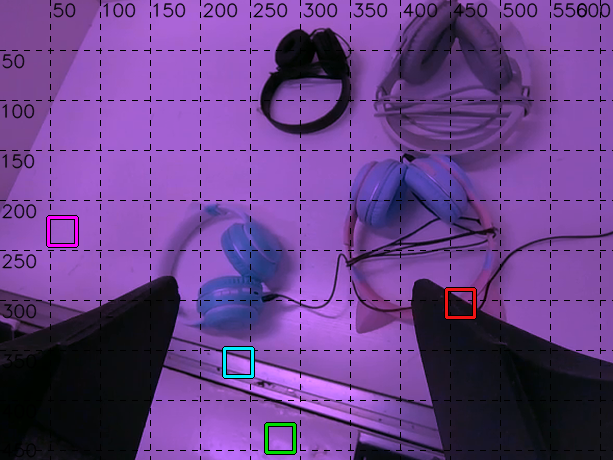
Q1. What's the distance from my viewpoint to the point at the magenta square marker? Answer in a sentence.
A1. The distance between the camera and the point at the magenta square marker comes out to 74.7 cm.

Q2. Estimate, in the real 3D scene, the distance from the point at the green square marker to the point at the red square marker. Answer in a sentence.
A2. The straight-line distance between the point at the green square marker and the point at the red square marker is 44.6 cm.

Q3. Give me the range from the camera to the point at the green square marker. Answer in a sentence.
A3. The camera is separated from the point at the green square marker by 48.8 cm.

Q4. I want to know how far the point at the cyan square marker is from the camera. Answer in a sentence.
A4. By my estimate, the point at the cyan square marker is 54.5 cm from the camera.

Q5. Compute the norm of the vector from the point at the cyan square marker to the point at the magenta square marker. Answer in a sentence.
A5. The straight-line distance between the point at the cyan square marker and the point at the magenta square marker is 44.8 cm.

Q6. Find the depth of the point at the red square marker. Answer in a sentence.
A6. The z-distance from the camera to the point at the red square marker is 11.4 cm.

